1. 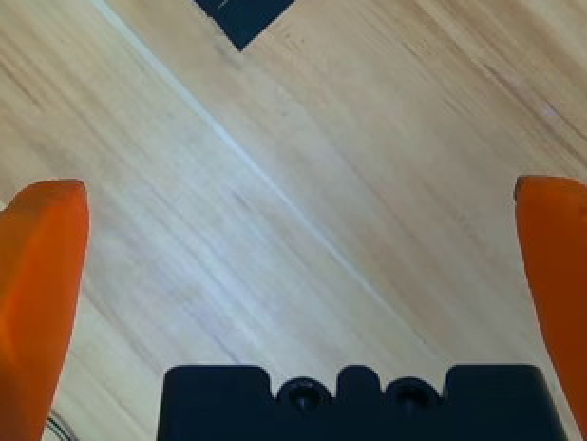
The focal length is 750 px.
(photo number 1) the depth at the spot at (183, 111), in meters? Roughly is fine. about 0.31 m
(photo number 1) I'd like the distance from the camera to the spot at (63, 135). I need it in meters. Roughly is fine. about 0.32 m
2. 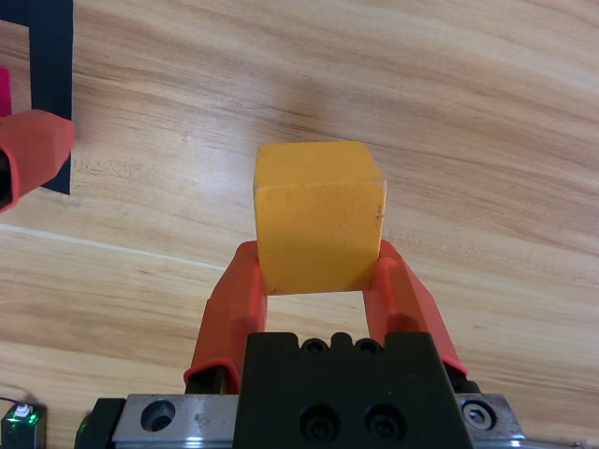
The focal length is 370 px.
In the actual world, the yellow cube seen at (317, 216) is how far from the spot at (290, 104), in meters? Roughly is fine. about 0.10 m
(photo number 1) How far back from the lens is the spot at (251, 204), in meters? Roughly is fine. about 0.31 m
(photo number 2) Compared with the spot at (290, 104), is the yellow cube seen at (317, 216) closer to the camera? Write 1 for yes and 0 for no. 1
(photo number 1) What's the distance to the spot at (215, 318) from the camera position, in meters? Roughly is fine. about 0.31 m
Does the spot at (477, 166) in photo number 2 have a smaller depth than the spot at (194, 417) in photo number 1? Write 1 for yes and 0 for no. 0
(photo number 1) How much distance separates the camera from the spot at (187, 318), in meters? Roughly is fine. about 0.31 m
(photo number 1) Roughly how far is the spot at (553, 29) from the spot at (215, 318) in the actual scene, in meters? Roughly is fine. about 0.18 m
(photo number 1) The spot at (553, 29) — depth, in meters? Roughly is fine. about 0.30 m
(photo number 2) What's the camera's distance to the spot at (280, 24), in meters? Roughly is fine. about 0.18 m
